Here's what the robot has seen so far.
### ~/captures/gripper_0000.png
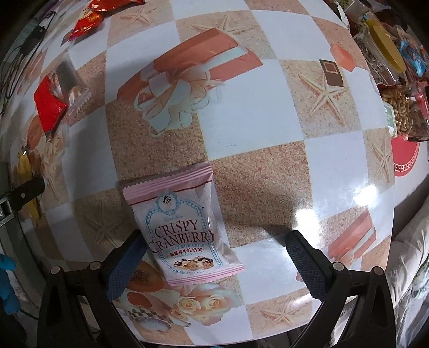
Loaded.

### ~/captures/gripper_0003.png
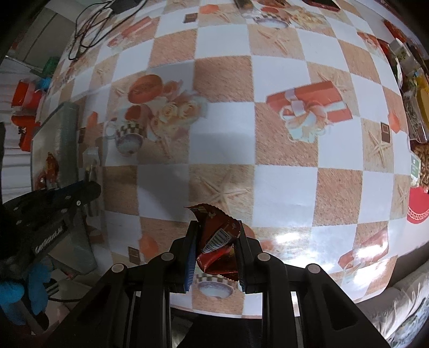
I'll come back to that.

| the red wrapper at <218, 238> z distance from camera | 96 millimetres |
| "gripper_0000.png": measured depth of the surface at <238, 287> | 110 millimetres |
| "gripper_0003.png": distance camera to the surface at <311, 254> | 154 millimetres |
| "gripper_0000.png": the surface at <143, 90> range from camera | 88 millimetres |
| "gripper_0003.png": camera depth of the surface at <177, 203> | 175 millimetres |
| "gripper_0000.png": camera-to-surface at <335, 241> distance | 103 millimetres |
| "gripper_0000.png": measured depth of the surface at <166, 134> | 93 millimetres |
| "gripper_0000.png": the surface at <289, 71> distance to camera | 86 millimetres |
